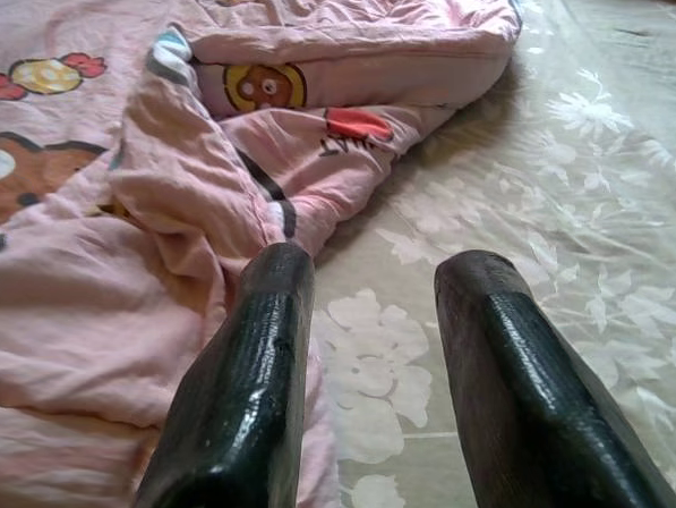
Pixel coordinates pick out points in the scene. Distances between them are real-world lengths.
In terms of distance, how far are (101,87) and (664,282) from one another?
21.74 inches

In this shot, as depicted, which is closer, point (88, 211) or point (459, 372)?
point (459, 372)

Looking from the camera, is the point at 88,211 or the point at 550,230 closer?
the point at 88,211

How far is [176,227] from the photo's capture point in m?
0.273

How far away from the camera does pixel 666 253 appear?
0.400 meters

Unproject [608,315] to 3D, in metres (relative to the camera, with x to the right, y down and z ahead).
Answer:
(0.209, 0.048, 0.348)

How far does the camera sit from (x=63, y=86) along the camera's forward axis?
45.0 cm

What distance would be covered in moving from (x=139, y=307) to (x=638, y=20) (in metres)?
0.896

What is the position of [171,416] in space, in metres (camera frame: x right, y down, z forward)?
(-0.024, 0.023, 0.064)

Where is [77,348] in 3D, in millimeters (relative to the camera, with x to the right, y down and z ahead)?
(-130, 47, 228)

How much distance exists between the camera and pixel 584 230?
41.3 cm

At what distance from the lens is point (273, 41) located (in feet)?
1.322

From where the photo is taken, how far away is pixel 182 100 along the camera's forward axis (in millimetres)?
301

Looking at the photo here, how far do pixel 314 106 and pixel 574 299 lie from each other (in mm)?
278

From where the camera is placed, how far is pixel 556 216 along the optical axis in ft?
1.388

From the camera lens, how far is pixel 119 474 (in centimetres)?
21.4

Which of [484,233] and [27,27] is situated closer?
[484,233]

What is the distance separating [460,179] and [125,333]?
32.8cm

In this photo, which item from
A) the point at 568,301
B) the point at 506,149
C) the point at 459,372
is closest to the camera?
the point at 459,372

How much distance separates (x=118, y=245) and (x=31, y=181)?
0.522 feet

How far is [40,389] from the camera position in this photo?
20.8cm

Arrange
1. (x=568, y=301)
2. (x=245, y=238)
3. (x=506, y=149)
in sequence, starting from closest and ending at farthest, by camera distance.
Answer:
(x=245, y=238) → (x=568, y=301) → (x=506, y=149)
